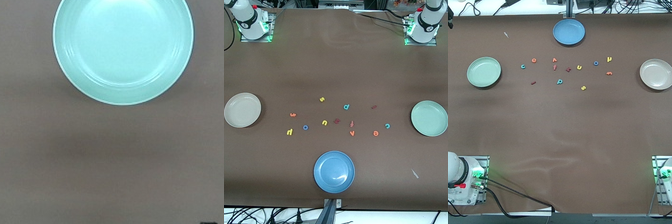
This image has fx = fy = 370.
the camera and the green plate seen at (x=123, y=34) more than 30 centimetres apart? yes
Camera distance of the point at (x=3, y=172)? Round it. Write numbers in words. sixty-one centimetres
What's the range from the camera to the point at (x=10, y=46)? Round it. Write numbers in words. fifty-four centimetres
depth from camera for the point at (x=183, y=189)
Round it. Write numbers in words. sixty-one centimetres
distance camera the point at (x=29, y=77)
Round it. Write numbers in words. fifty-six centimetres
